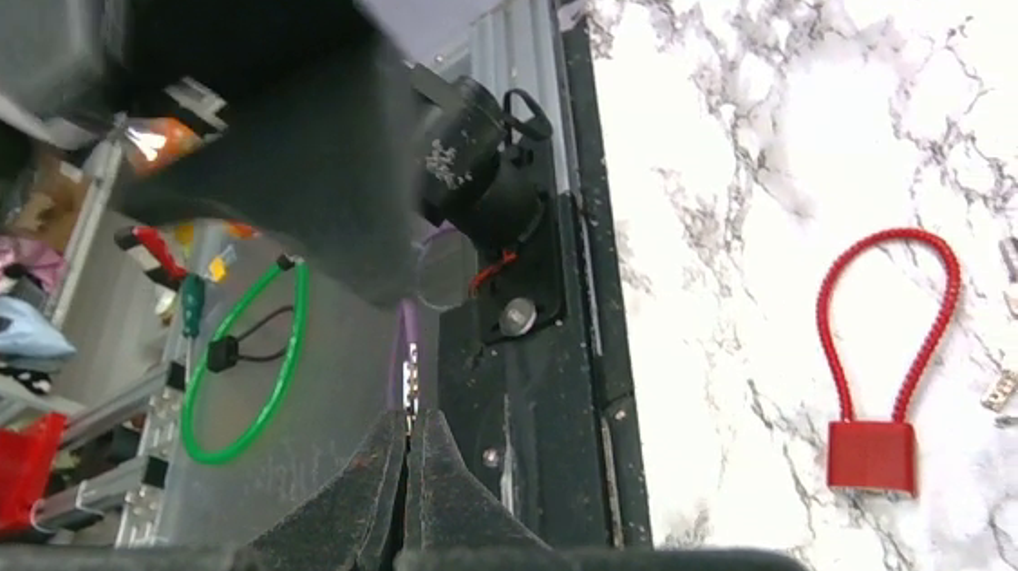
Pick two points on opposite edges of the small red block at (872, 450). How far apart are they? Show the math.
True size: about 2.9 cm
Edge pixels: (871, 488), (874, 421)
Size in pixels = sqrt((874 - 871)^2 + (488 - 421)^2) = 67 px
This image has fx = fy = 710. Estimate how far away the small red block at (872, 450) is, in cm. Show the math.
Depth = focal length * true size / size in pixels = 710 * 2.9 / 67 = 30.7 cm
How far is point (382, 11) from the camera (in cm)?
72.4
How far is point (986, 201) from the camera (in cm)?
33.8
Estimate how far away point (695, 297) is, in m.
0.423
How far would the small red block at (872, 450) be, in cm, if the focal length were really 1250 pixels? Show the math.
Depth = focal length * true size / size in pixels = 1250 * 2.9 / 67 = 54.1 cm
